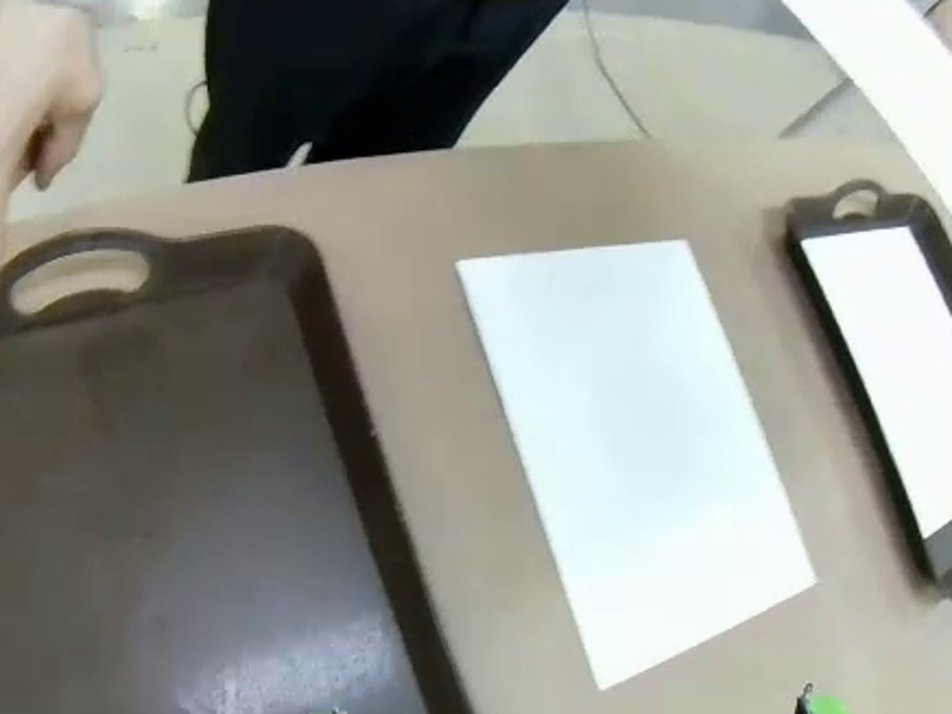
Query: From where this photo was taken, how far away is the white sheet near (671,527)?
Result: 0.545 m
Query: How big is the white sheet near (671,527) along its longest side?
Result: 0.298 m
